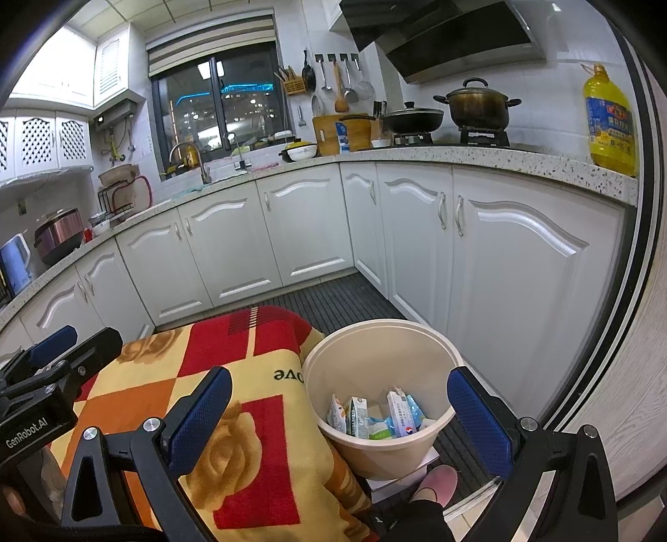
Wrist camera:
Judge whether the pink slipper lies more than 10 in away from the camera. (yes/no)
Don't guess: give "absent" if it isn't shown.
Yes.
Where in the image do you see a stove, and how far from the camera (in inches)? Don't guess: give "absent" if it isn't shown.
(484, 137), 25.7 in
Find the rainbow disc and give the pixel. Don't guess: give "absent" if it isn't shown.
absent
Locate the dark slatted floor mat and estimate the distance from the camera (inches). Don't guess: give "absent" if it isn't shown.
(334, 300), 55.8 in
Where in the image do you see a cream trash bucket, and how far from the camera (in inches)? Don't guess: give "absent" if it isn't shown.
(354, 442), 11.2 in
